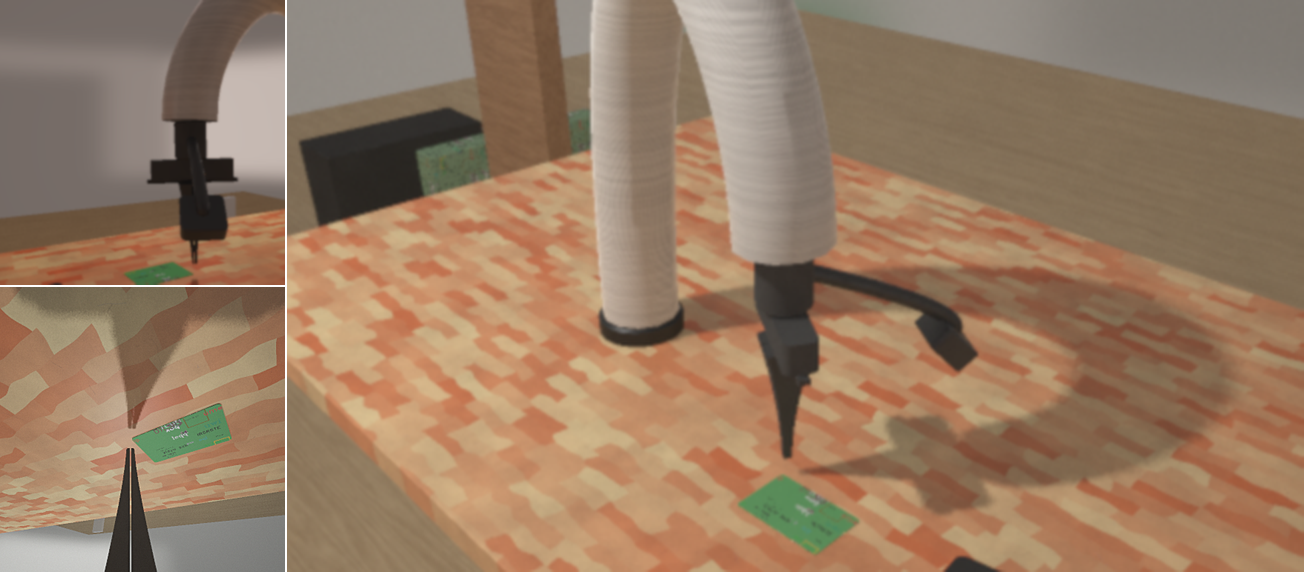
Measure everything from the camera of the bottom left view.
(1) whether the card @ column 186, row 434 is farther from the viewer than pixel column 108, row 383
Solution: yes
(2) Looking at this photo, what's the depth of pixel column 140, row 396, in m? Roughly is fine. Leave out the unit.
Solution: 0.13
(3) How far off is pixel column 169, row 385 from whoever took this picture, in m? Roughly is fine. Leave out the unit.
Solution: 0.12
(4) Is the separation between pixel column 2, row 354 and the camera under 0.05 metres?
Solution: no
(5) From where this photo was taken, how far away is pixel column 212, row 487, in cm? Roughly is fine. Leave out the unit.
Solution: 25
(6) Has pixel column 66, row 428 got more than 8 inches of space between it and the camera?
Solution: no
